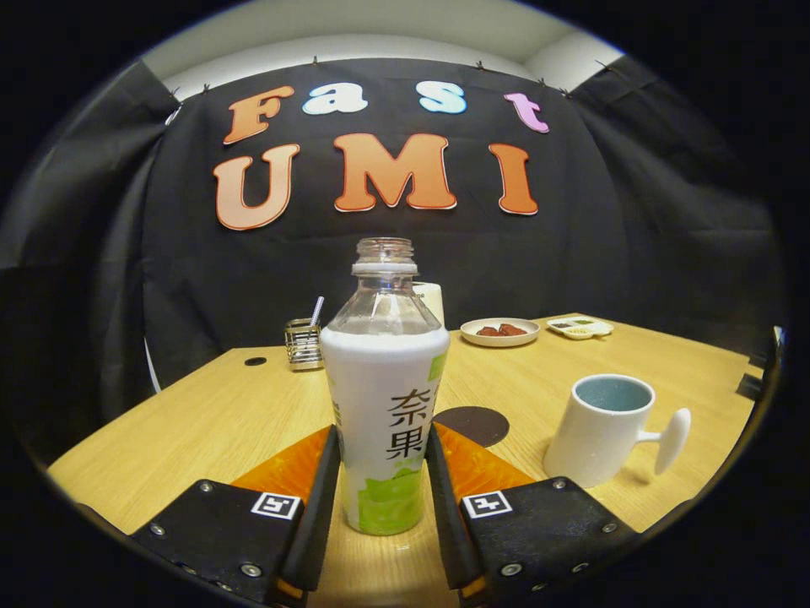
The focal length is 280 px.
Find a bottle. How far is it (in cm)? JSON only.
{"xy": [386, 336], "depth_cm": 9.7}
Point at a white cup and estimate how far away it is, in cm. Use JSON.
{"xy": [428, 290], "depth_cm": 43.8}
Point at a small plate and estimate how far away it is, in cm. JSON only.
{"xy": [488, 340], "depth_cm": 54.4}
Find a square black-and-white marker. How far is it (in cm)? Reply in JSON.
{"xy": [488, 503], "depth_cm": 6.2}
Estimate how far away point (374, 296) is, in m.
0.108
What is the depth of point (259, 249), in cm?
70.5
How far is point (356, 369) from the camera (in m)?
0.098
